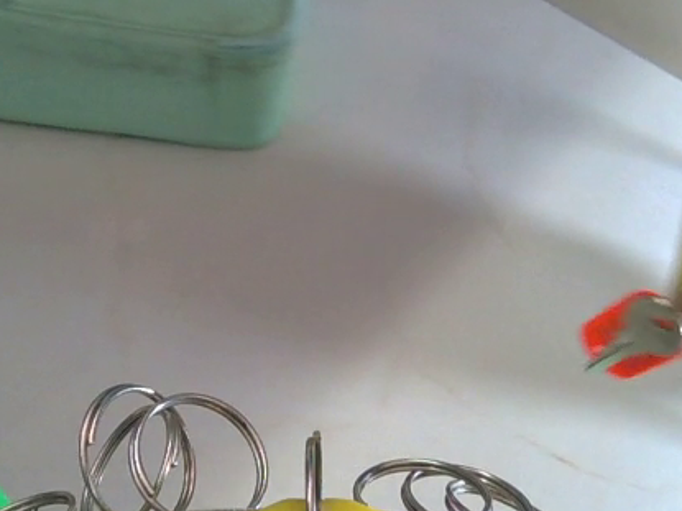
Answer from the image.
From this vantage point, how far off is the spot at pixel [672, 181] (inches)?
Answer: Somewhere near 21.4 inches.
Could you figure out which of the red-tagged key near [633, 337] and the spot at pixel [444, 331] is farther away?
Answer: That would be the spot at pixel [444, 331].
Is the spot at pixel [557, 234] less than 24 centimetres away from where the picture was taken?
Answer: no
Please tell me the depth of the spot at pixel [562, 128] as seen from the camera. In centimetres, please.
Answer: Estimated at 55.4 centimetres.
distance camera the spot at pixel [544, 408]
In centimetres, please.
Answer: Roughly 38.6 centimetres from the viewpoint.
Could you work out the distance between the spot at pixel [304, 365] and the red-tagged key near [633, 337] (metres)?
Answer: 0.216 metres or so.
